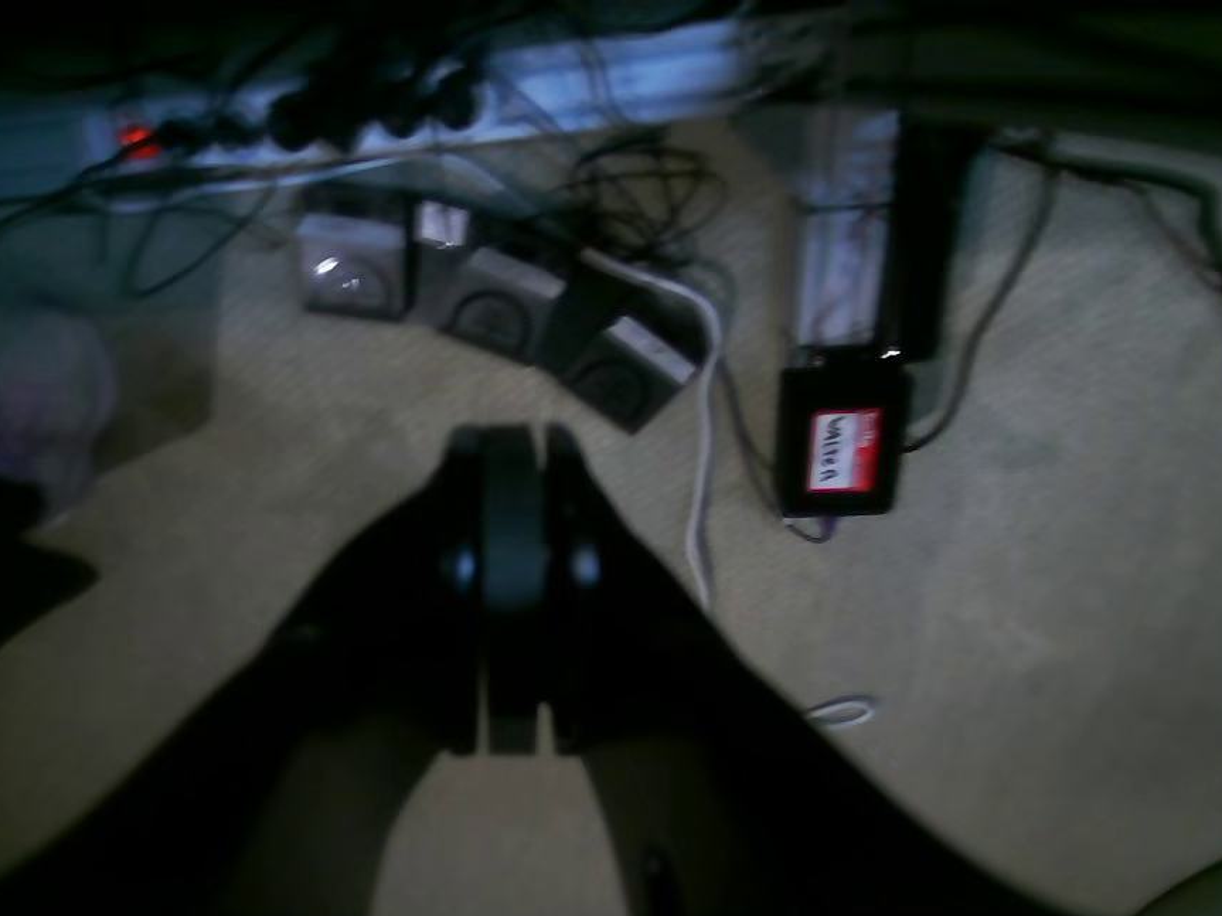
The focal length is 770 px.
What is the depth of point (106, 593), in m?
0.984
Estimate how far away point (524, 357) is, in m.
0.754
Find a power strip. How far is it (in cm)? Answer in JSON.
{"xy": [377, 105], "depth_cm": 58.6}
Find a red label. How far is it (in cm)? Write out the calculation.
Location: (843, 453)
Edges: (841, 492), (847, 409)
Span in pixels = sqrt((847 - 841)^2 + (492 - 409)^2) = 83 px
Actual span ≈ 7.8 cm
Depth = focal length * actual span / span in pixels = 770 * 7.8 / 83 = 72.4 cm
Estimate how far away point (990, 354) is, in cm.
74.2
